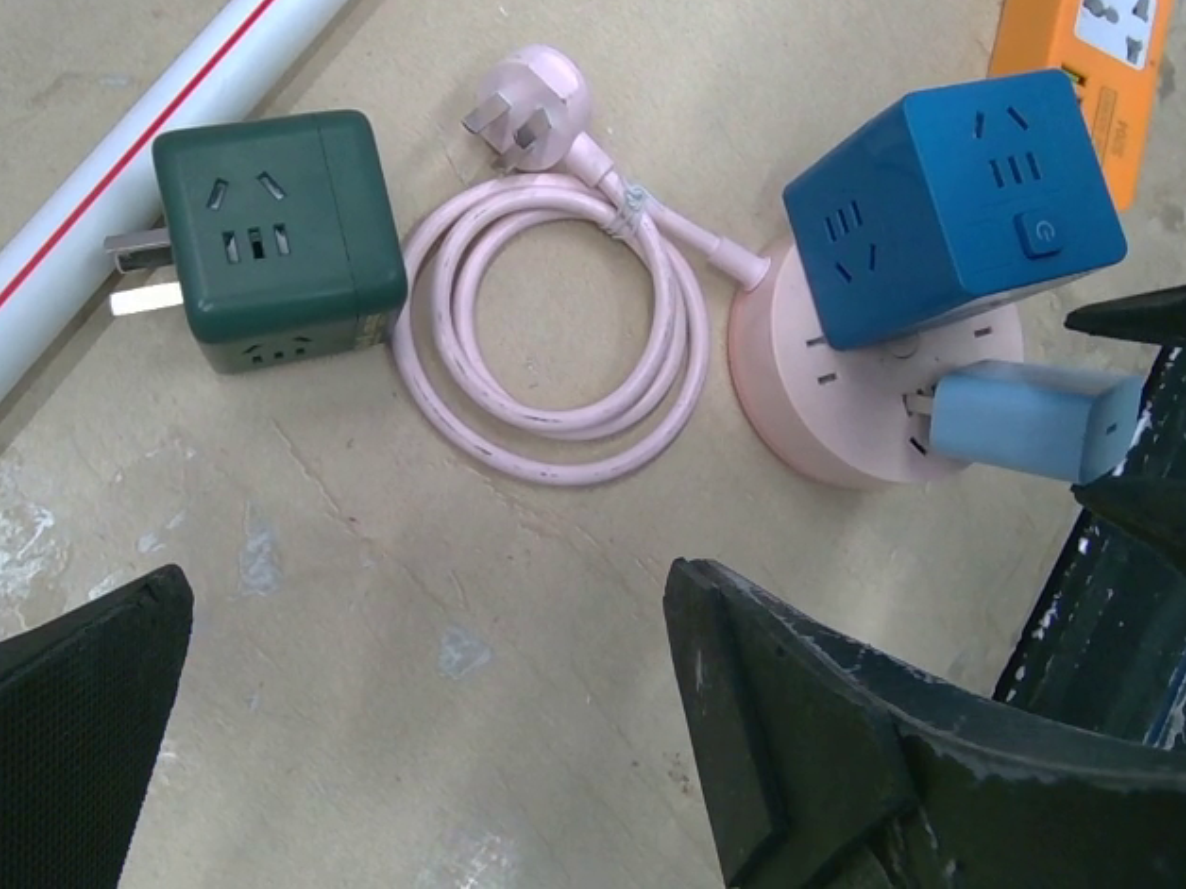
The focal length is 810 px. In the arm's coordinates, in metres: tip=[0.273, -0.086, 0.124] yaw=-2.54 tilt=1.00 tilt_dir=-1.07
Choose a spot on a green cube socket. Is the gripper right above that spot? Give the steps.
Green cube socket: at (274, 191)
Where the gripper would land: (398, 570)
Offset right in the image ≈ -0.038 m
Offset up in the image ≈ 0.096 m
Image right, in the arm's axes = (cos(yaw), sin(yaw)) = (cos(-2.54), sin(-2.54)) = (-0.824, -0.566)
Image up, in the arm's axes = (-sin(yaw), cos(yaw)) = (0.566, -0.824)
Move = offset right × image right + offset up × image up = -0.038 × (-0.824, -0.566) + 0.096 × (0.566, -0.824) = (0.086, -0.058) m
New position = tip + move = (0.273, -0.086) + (0.086, -0.058) = (0.359, -0.144) m
Distance to move = √(0.086² + (-0.058)²) = 0.104 m
Lined up (within 0.02 m)? 0.104 ≥ 0.02, so no
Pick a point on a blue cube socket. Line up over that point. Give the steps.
Blue cube socket: at (952, 214)
Where the gripper would land: (398, 570)
Offset right in the image ≈ 0.139 m
Offset up in the image ≈ 0.095 m
Image right, in the arm's axes = (cos(yaw), sin(yaw)) = (cos(-2.54), sin(-2.54)) = (-0.824, -0.566)
Image up, in the arm's axes = (-sin(yaw), cos(yaw)) = (0.566, -0.824)
Move = offset right × image right + offset up × image up = 0.139 × (-0.824, -0.566) + 0.095 × (0.566, -0.824) = (-0.061, -0.157) m
New position = tip + move = (0.273, -0.086) + (-0.061, -0.157) = (0.212, -0.243) m
Distance to move = √((-0.061)² + (-0.157)²) = 0.168 m
Lined up before moving (within 0.02 m)? 0.168 ≥ 0.02, so no
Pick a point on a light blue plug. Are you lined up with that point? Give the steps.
Light blue plug: at (1030, 418)
Where the gripper would land: (398, 570)
Offset right in the image ≈ 0.175 m
Offset up in the image ≈ 0.045 m
Image right, in the arm's axes = (cos(yaw), sin(yaw)) = (cos(-2.54), sin(-2.54)) = (-0.824, -0.566)
Image up, in the arm's axes = (-sin(yaw), cos(yaw)) = (0.566, -0.824)
Move = offset right × image right + offset up × image up = 0.175 × (-0.824, -0.566) + 0.045 × (0.566, -0.824) = (-0.119, -0.136) m
New position = tip + move = (0.273, -0.086) + (-0.119, -0.136) = (0.154, -0.222) m
Distance to move = √((-0.119)² + (-0.136)²) = 0.181 m
Lined up (within 0.02 m)? 0.181 ≥ 0.02, so no
